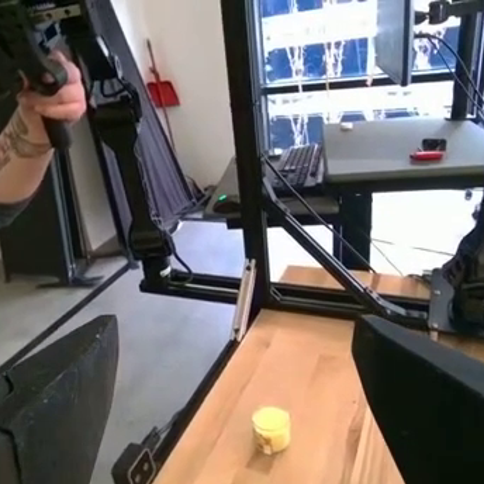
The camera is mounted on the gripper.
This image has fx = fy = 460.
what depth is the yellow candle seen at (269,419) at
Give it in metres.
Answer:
0.593 m
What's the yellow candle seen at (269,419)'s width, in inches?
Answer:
1.8 in
